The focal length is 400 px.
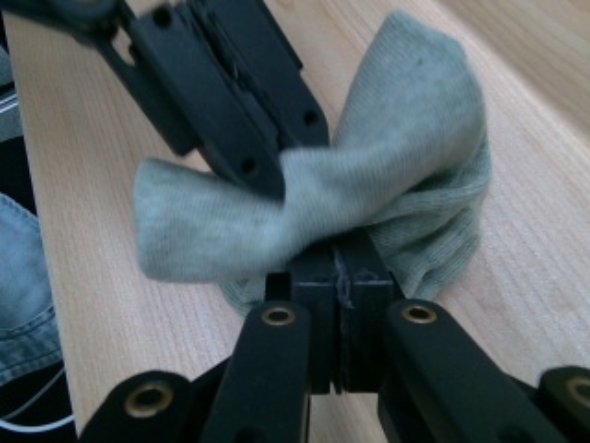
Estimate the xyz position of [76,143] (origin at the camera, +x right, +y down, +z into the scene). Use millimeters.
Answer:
(-88, -32, 159)

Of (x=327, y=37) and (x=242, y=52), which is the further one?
(x=327, y=37)

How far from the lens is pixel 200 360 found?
0.379 ft

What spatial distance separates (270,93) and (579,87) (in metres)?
0.115

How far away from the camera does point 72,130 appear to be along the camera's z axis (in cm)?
16.3

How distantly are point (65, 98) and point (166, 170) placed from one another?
0.129 meters

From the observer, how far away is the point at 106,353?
121mm

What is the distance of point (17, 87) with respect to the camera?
0.590 feet

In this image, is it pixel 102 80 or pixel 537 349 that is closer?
pixel 537 349

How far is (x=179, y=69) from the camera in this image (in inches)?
2.46

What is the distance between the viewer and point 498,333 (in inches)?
4.11

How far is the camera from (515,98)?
5.19 inches

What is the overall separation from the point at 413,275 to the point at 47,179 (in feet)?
0.467

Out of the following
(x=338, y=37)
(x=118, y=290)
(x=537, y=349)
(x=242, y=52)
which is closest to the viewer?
(x=242, y=52)

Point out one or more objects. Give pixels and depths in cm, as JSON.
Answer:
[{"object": "sock", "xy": [378, 176], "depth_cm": 6.6}]

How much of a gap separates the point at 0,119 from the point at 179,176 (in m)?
1.292

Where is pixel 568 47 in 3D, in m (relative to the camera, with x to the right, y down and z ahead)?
(0.093, -0.059, 0.136)

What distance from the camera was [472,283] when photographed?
111 millimetres
